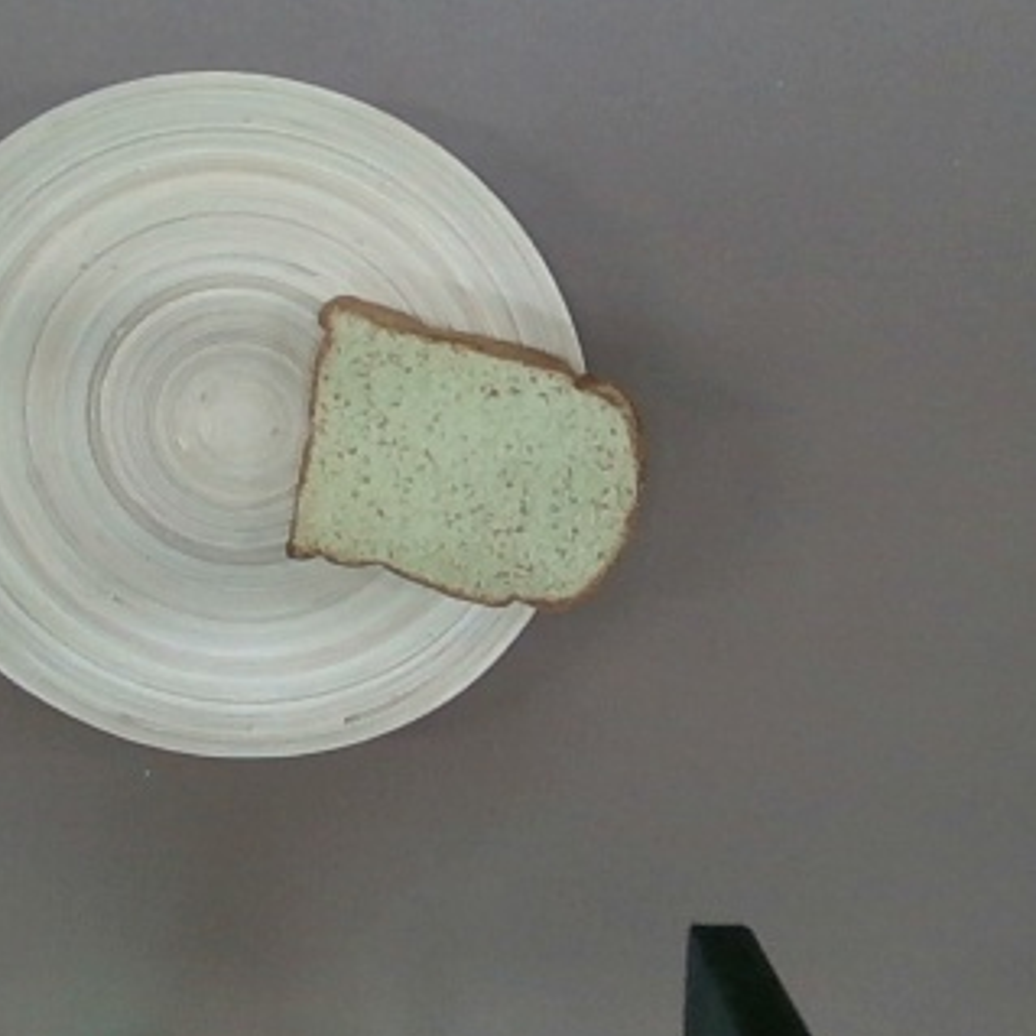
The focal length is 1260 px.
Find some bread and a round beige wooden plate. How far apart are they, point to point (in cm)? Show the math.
Bread: pixel (472, 466), depth ≈ 52.2 cm
Round beige wooden plate: pixel (99, 342), depth ≈ 54.1 cm
Difference in the image plane ≈ 16.8 cm
Depth difference = 54.1 - 52.2 = 1.9 cm
Straight-line distance = √(difference in the image plane² + depth difference²) = √(16.8² + 1.9²) = 16.9 cm
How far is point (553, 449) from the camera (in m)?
0.510
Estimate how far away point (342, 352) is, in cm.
52.4
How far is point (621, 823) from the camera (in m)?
0.637
